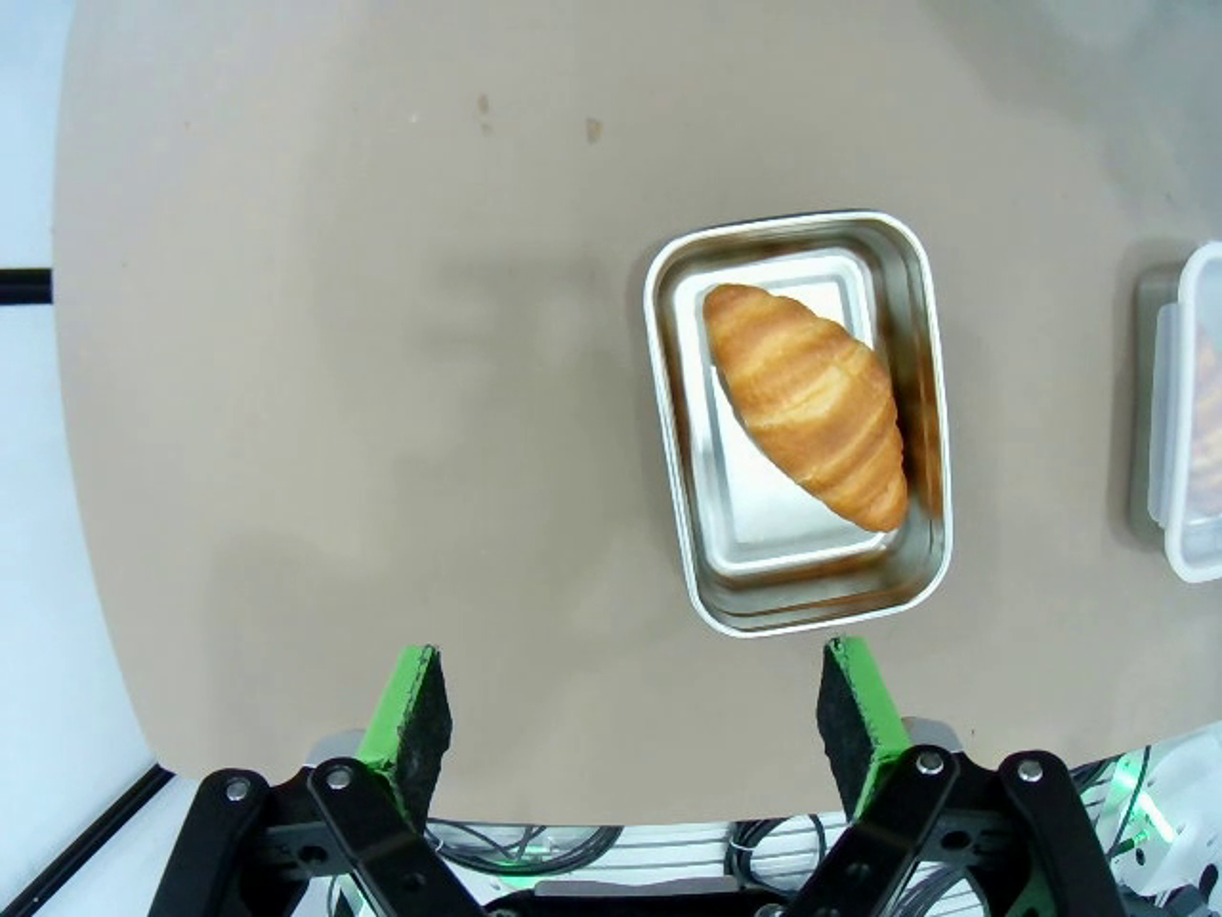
<question>Slicing the image top to bottom at a point between the golden croissant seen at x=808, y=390 and the lid, would the golden croissant be in the right or left half?</question>
<answer>Left</answer>
<question>A pointer held at the golden croissant should indicate the lid. Which way in the image does it aim horizontally, right or left?</question>
<answer>Right</answer>
